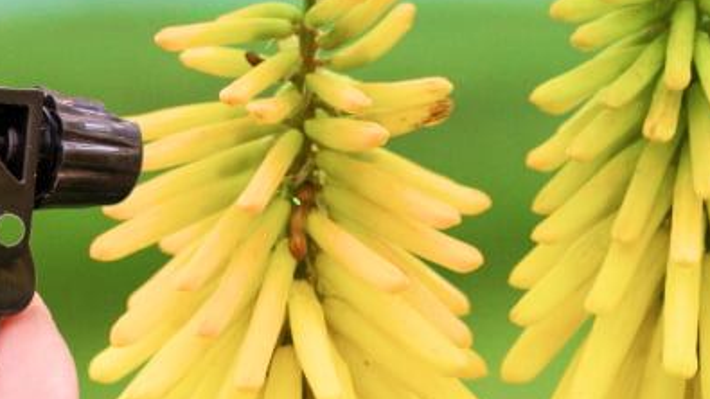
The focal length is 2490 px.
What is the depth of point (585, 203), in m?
0.59
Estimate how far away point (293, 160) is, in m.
0.56
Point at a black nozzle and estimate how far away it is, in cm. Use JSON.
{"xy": [88, 155], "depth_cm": 45.8}
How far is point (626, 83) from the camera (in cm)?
57.4
